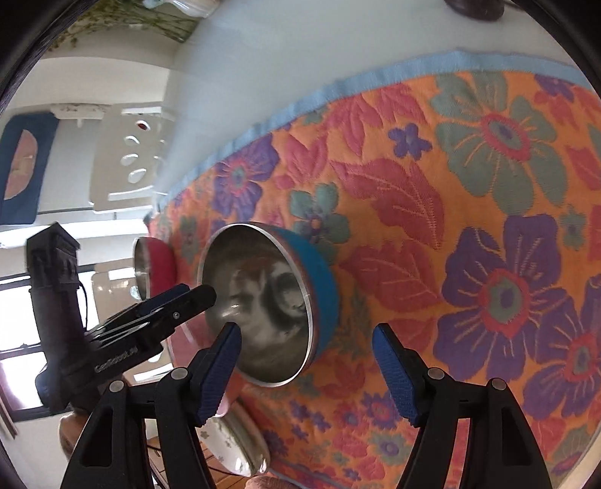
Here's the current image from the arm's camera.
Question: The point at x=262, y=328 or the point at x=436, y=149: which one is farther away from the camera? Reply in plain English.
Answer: the point at x=262, y=328

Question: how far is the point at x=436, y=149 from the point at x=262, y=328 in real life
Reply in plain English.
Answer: I'd say 19.4 cm.

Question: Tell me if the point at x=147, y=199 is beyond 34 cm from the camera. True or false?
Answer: True.

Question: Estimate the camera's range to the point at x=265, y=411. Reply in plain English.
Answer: It's roughly 24.3 cm from the lens.

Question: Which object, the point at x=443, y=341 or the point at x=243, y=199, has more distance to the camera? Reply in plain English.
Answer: the point at x=243, y=199

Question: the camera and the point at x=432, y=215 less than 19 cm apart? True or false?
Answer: True.

